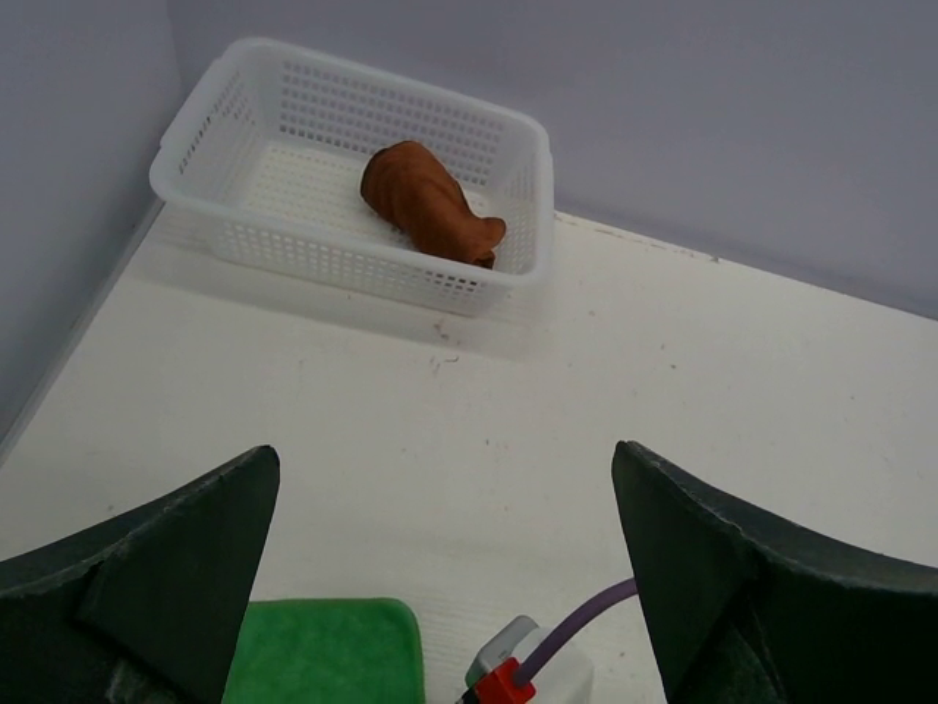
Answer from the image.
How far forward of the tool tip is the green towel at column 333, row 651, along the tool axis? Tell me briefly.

Approximately 3.0 cm.

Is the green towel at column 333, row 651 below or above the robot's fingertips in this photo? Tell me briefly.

In the photo, the green towel at column 333, row 651 is below the robot's fingertips.

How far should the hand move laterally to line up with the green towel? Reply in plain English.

9.2 cm to the left to line up with the green towel.

